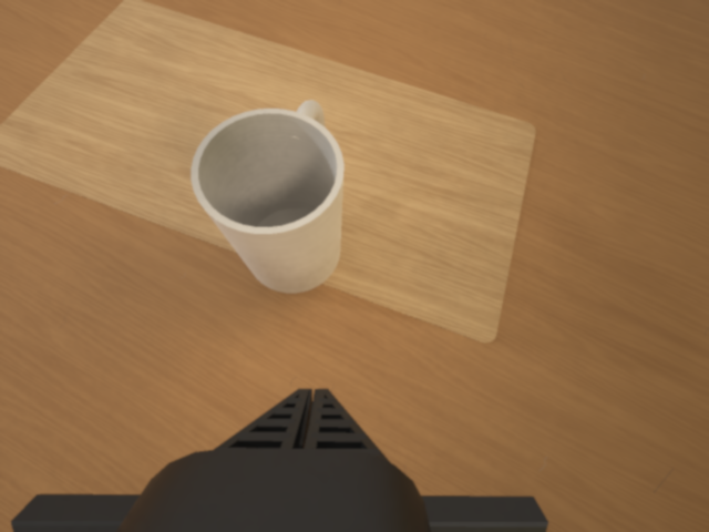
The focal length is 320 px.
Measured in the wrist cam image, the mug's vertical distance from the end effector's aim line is 65 millimeters up.
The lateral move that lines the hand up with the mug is 36 millimeters left.
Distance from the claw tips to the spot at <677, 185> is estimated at 347 millimeters.
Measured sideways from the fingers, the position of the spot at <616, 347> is 195 millimeters right.
